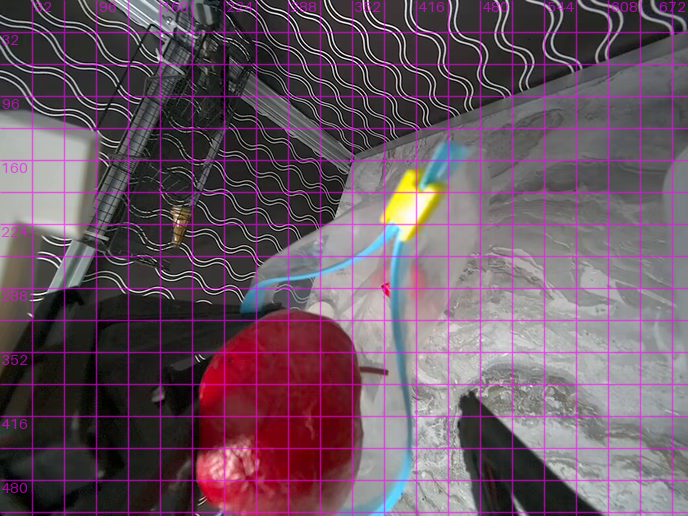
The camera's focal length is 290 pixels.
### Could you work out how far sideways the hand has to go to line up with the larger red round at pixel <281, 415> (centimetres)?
Estimate: 1.4 centimetres left.

